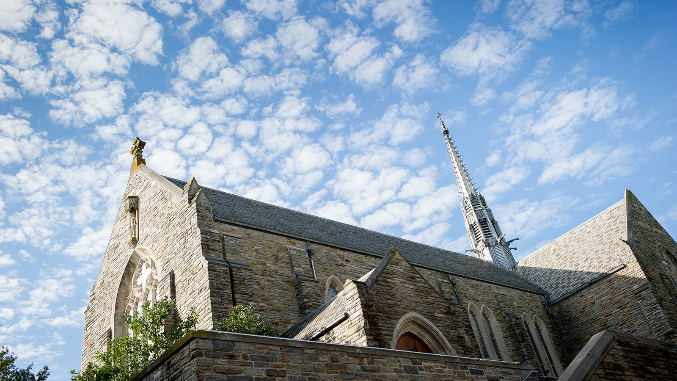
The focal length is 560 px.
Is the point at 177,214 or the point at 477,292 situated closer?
the point at 177,214

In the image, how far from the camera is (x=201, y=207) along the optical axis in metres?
18.1

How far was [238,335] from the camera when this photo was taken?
8727mm

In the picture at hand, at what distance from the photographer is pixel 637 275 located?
2689cm

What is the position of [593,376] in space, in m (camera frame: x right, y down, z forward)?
(5.80, 4.22, 12.75)

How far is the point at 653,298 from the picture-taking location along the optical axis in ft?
84.6

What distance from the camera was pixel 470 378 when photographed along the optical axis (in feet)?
39.1

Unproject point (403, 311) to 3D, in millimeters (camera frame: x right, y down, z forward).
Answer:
(1592, 2953, 13664)

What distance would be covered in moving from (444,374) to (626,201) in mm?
24954

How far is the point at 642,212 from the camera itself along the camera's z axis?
3228 cm

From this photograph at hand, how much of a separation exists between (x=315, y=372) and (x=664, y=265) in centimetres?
2634

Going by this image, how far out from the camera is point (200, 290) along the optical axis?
16.2 meters

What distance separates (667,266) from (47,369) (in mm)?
29577

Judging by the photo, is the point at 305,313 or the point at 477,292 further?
the point at 477,292

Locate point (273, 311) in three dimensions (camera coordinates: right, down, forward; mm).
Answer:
(-1986, 3731, 17266)

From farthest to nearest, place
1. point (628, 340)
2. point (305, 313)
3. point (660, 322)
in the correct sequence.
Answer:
point (660, 322), point (305, 313), point (628, 340)

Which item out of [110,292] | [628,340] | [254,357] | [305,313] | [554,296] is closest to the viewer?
[254,357]

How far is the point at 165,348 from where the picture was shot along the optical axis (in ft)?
46.1

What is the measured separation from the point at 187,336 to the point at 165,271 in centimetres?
1088

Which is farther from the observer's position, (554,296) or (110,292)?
(554,296)

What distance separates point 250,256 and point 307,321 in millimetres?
3833

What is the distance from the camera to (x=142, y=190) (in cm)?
2261

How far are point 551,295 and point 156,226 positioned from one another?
21451 mm
